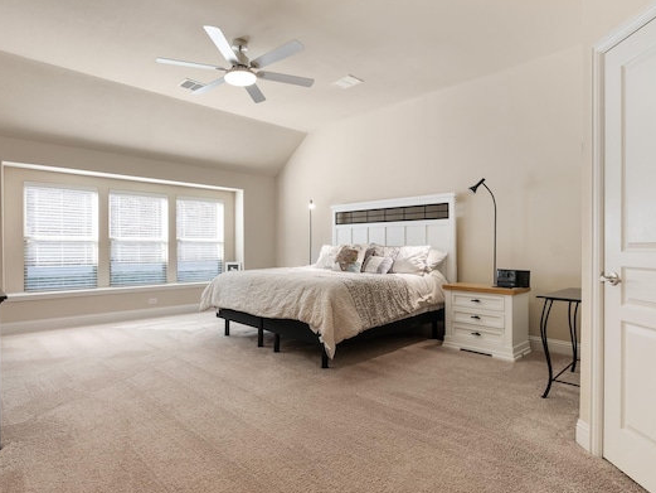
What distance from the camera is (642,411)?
1870mm

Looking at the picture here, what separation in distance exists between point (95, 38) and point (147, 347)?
3.05 meters

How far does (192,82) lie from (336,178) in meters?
3.02

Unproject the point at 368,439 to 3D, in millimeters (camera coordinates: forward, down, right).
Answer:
(2281, 1088, 225)

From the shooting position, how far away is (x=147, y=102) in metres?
5.03

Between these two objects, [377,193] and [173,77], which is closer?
[173,77]

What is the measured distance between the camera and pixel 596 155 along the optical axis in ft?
6.99

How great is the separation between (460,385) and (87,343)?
396cm

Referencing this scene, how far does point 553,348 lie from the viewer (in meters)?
4.17

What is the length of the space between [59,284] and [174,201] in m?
2.11

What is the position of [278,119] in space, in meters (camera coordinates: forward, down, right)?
(6.14, -1.96, -0.76)

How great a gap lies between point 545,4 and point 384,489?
360cm

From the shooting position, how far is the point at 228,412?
8.57 ft

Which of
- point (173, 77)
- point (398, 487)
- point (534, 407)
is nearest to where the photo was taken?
point (398, 487)

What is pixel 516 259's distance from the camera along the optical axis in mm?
4485

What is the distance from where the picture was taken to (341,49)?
3849 mm

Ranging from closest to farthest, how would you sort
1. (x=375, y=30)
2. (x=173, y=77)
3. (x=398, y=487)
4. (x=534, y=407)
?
(x=398, y=487), (x=534, y=407), (x=375, y=30), (x=173, y=77)

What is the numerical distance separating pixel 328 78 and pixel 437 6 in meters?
1.66

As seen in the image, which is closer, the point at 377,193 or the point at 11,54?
the point at 11,54

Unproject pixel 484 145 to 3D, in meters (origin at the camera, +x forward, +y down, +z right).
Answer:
(4.72, -1.17, 1.81)

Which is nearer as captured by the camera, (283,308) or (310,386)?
(310,386)

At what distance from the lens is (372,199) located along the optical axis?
593 centimetres

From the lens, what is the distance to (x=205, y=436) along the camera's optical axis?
2281 millimetres
